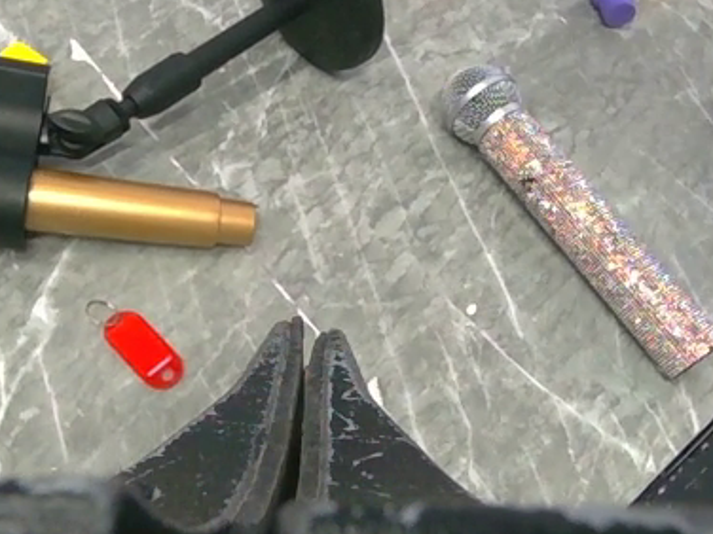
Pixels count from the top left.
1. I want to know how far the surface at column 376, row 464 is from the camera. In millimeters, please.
Depth: 86mm.
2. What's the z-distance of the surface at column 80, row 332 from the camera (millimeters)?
Roughly 419mm from the viewpoint.
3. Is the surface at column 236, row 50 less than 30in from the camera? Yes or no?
Yes.
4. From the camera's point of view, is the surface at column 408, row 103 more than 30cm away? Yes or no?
Yes.
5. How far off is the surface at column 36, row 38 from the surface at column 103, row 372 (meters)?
Estimated: 0.240m.
